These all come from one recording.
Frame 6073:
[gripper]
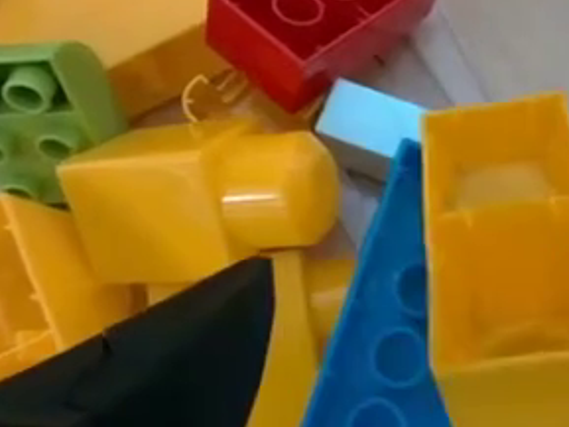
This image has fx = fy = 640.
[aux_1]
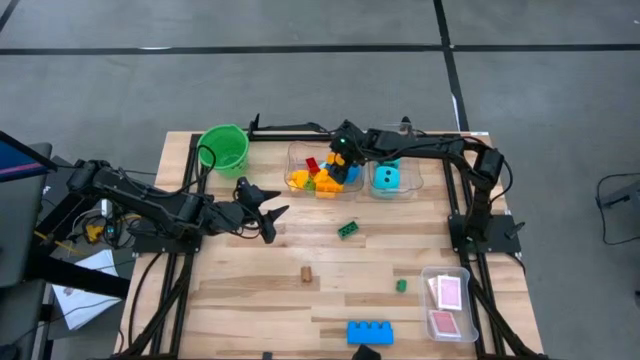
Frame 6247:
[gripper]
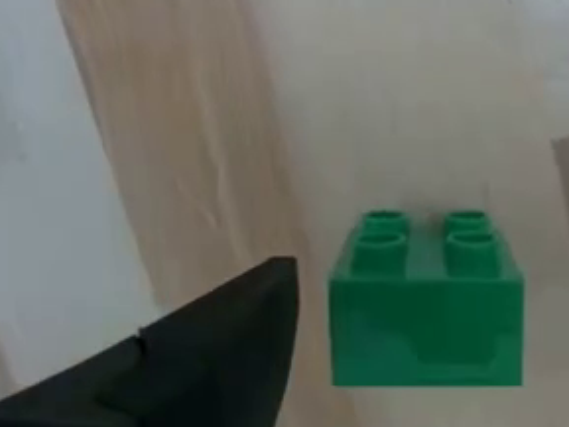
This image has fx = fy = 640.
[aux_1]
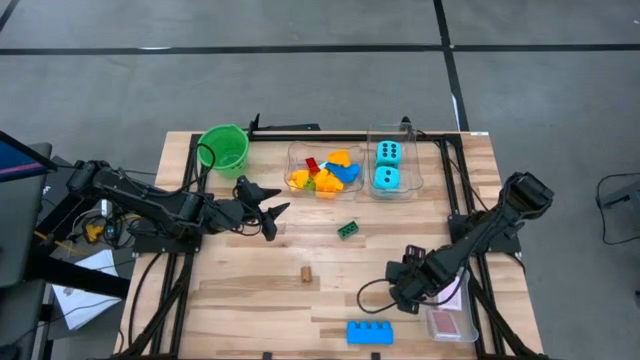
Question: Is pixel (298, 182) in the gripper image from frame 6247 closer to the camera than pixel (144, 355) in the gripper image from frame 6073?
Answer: No.

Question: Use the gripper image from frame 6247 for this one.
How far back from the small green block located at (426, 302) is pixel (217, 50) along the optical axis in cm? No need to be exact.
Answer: 3 cm.

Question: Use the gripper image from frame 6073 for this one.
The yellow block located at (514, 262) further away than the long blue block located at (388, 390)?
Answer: No.

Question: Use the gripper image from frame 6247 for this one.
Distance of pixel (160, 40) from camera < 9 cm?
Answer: No.

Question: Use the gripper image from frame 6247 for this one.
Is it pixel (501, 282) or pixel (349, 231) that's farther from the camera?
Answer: Pixel (349, 231).

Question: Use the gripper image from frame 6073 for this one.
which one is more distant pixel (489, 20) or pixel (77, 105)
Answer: Pixel (489, 20).

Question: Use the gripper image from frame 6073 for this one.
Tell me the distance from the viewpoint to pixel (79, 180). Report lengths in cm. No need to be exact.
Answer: 16 cm.

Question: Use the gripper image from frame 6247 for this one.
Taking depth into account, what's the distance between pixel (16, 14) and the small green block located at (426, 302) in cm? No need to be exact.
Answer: 10 cm.

